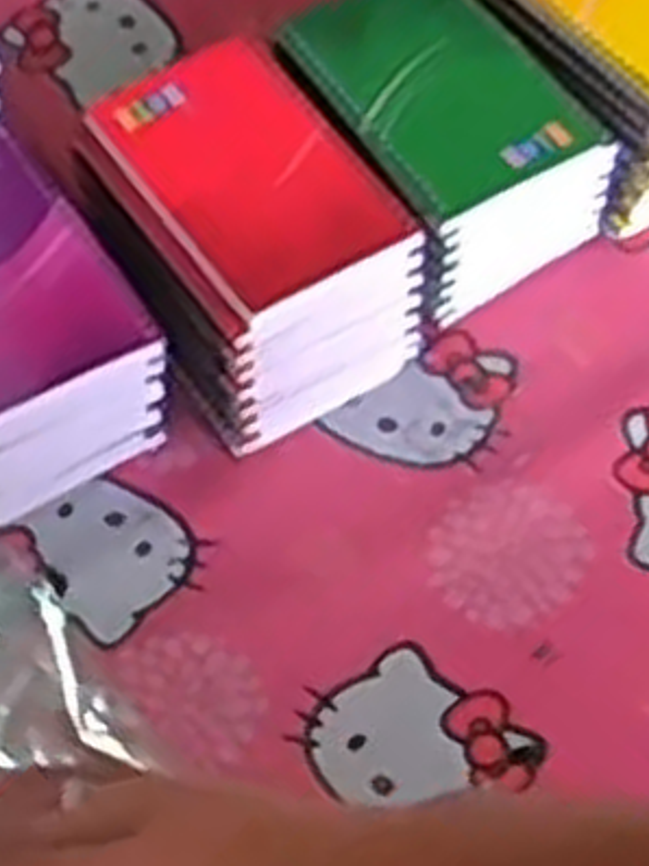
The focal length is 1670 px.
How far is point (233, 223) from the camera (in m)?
0.67
